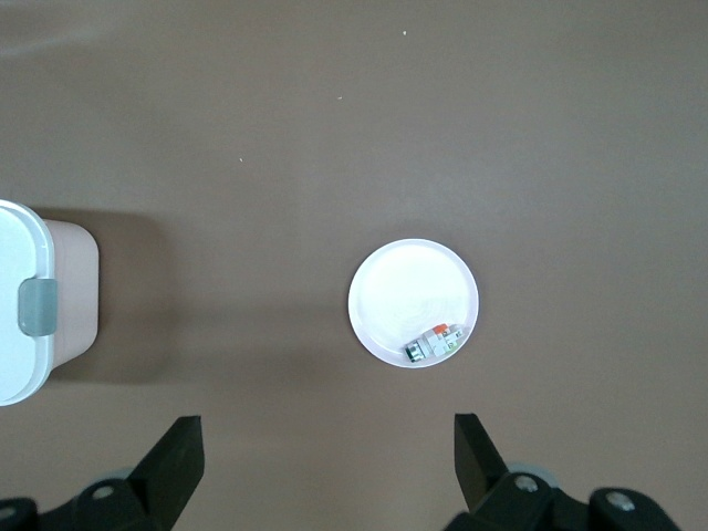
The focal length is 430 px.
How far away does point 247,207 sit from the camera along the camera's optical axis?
0.622 m

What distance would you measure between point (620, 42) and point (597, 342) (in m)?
0.427

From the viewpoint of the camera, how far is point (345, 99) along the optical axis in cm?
60.9

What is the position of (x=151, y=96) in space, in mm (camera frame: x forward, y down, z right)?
(615, -247, -298)

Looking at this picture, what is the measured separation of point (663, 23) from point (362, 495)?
803 millimetres

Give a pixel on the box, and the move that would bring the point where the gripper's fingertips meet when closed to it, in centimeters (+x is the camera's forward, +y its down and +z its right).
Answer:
(28,310), offset (31.4, -1.1, -35.9)

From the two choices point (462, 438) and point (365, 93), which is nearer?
point (462, 438)

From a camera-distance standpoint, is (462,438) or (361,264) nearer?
(462,438)

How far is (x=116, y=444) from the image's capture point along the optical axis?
648 mm

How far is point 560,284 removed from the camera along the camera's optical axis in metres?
0.617

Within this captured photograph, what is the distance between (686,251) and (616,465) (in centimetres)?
33.0

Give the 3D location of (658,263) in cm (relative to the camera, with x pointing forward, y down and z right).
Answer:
(61.2, -0.5, 43.6)

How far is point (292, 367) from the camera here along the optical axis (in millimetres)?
634

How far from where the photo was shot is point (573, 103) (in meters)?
0.601

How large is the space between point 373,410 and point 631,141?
1.763 feet

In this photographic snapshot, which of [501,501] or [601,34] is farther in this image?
[601,34]

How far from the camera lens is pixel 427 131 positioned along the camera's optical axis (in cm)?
60.9

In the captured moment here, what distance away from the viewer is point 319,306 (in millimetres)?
628
